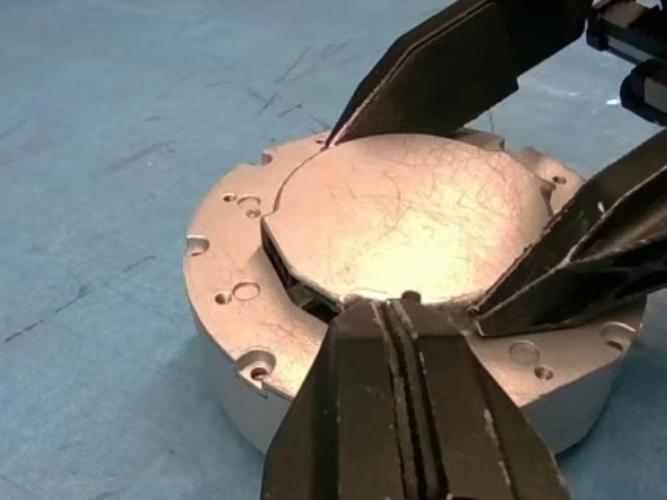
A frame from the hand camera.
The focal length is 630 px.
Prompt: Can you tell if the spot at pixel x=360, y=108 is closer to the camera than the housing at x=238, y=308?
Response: no

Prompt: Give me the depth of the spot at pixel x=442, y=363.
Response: It's about 7.6 cm away.

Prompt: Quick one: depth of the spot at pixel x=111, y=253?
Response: Roughly 18.8 cm.

